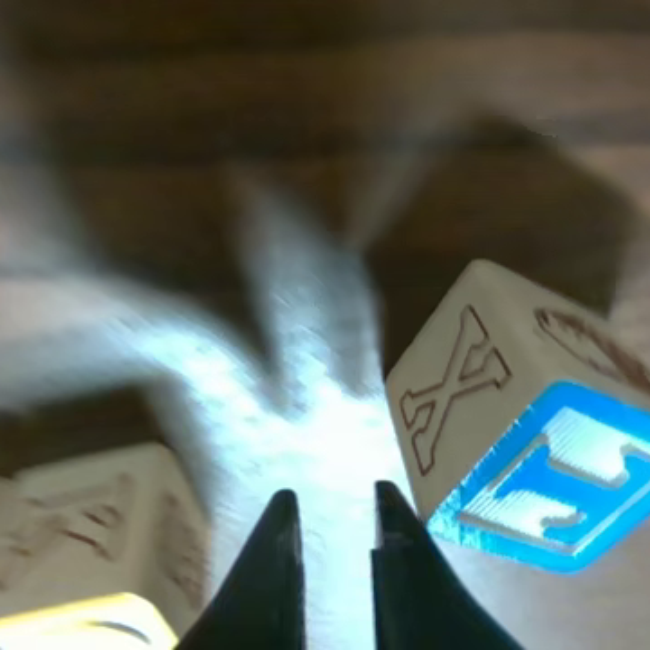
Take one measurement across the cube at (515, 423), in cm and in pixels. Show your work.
True size ~ 4.4 cm
Edges: (425, 325), (620, 537)
Size in pixels = sqrt((620 - 425)**2 + (537 - 325)**2) = 288 px
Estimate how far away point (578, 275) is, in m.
0.096
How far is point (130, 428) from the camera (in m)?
0.105
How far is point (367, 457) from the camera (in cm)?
11.4
